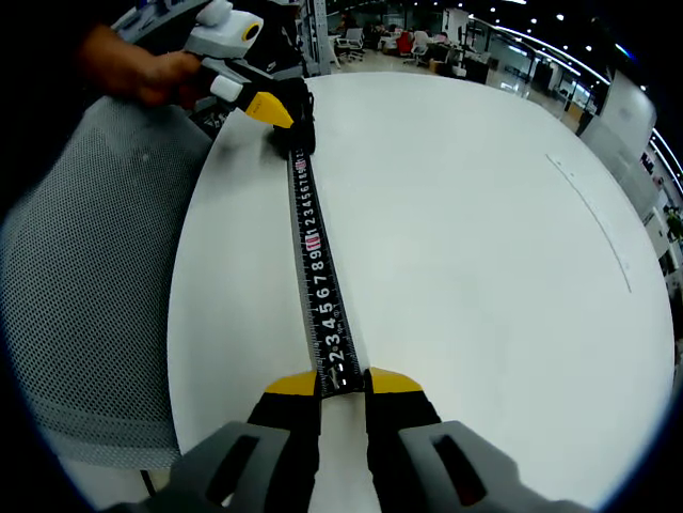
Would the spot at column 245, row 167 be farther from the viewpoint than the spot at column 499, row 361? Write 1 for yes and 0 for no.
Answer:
1
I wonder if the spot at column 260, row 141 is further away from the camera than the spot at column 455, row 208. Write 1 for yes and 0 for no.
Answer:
1
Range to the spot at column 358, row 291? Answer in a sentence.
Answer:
The camera is 155 mm from the spot at column 358, row 291.
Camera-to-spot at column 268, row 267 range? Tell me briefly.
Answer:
I'd say 167 mm.
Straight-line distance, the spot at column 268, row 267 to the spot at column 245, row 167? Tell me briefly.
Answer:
152 mm or so.
